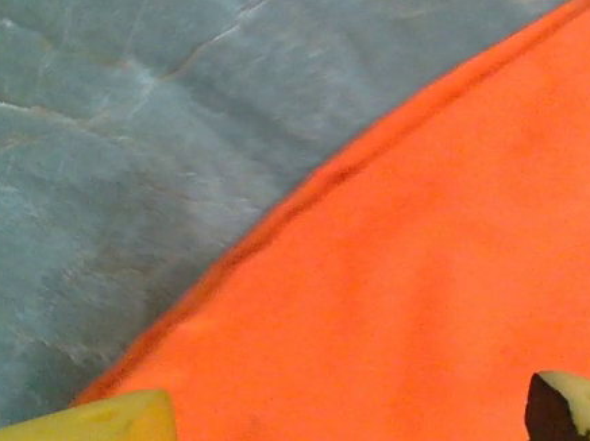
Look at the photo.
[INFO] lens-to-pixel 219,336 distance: 16.7 cm.
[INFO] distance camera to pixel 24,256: 15.3 cm.
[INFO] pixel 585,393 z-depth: 7.8 cm.
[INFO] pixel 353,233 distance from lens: 17.8 cm.
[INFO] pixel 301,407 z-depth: 17.6 cm.
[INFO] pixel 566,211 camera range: 20.1 cm.
